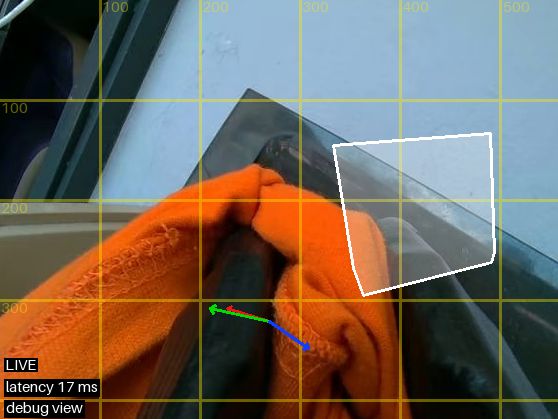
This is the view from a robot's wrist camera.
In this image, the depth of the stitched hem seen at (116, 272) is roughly 7.3 cm.
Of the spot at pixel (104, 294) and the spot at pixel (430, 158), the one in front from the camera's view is the spot at pixel (104, 294).
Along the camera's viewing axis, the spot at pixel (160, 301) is 7.8 cm out.
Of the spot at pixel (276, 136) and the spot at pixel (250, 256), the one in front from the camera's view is the spot at pixel (250, 256).
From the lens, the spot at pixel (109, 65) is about 65.2 cm away.
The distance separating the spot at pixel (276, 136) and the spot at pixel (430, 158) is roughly 18.4 cm.
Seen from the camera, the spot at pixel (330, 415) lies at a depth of 6.5 cm.
